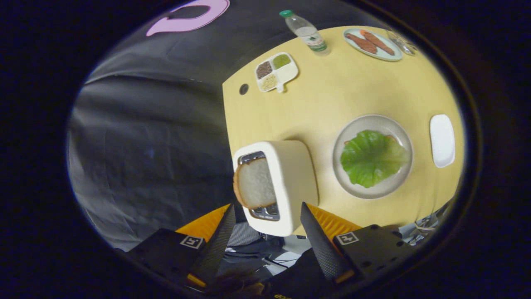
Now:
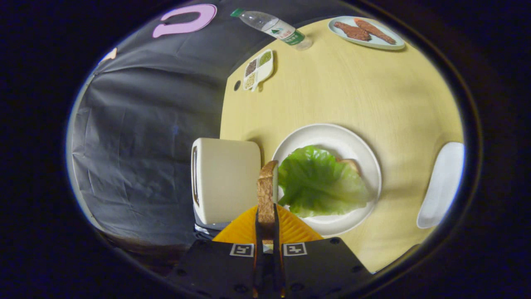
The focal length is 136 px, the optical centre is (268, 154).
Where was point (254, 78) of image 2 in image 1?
[274, 79]
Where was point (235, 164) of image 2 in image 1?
[299, 163]
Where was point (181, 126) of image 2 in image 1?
[175, 141]
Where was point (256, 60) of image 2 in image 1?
[269, 63]
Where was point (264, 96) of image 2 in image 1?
[292, 96]
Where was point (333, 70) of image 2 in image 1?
[357, 76]
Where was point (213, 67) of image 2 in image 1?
[204, 73]
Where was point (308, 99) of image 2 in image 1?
[344, 99]
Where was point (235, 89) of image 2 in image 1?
[241, 93]
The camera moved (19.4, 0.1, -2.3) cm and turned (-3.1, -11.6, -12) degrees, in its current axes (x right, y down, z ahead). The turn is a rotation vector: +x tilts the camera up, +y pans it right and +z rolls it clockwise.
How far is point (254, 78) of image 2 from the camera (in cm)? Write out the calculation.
In image 1: (274, 79)
Lens distortion: too large to triangulate
Depth: about 37.7 cm
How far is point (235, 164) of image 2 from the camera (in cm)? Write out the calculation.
In image 1: (299, 163)
Lens distortion: small
Without the rotation = (299, 163) rotated by (3.1, 11.6, 12) degrees = (327, 166)
Parallax in x = 327 - 235 = 92 px
Pixels from centre = 327 - 268 = 59 px
Depth = (focal length * move right - pixels from centre * move ahead) / parallax = (136 * 19.4 - 59 * (-2.3)) / 92 = (2638.4 - (-135.7)) / 92 = 2774.1 / 92 = 30.2 cm
